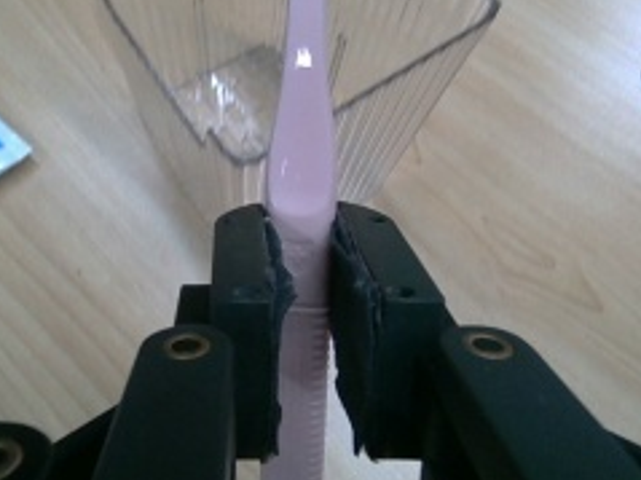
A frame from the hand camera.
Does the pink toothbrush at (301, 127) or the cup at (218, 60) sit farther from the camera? I'd go with the cup.
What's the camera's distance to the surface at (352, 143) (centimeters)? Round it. The depth is 19 cm.
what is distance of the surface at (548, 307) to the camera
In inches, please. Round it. 10 in.
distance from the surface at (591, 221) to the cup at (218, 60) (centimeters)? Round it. Straight line: 19 cm.
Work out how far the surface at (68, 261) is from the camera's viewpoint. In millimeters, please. It's 243 mm away.
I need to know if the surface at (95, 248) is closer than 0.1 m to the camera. no
